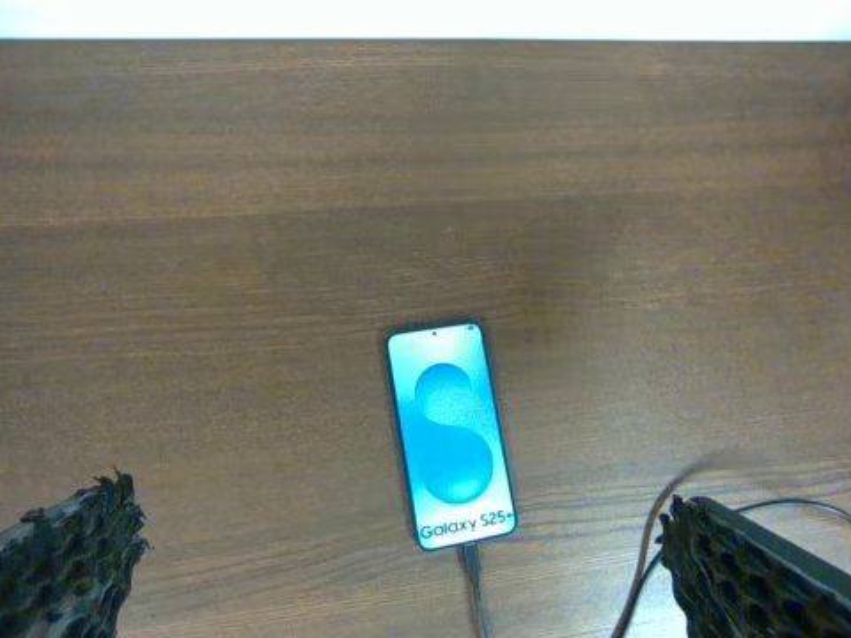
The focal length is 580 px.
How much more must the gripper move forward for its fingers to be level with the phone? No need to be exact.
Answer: About 11in, forward only.
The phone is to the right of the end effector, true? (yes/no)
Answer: Yes
